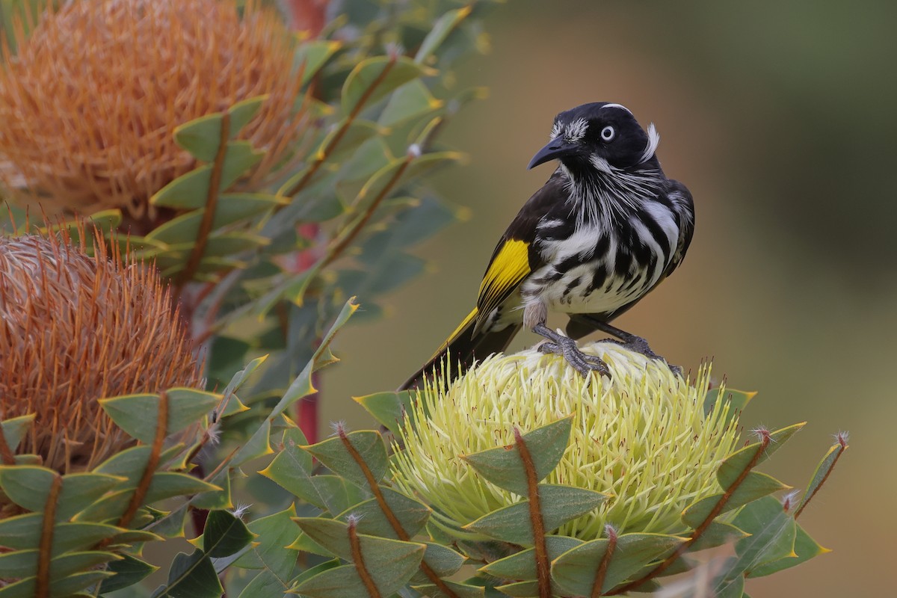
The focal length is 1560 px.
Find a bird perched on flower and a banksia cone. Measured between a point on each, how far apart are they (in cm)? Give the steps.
Bird perched on flower: at (579, 242), depth ~ 57.3 cm
Banksia cone: at (602, 448), depth ~ 39.9 cm
Difference in the image plane ~ 6.0 cm
Depth difference = 57.3 - 39.9 = 17.4 cm
Total distance = sqrt(difference in the image plane**2 + depth difference**2) = sqrt(6.0**2 + 17.4**2) = 18.4 cm
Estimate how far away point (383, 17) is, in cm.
58.2
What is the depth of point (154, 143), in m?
0.461
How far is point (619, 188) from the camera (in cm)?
58.4
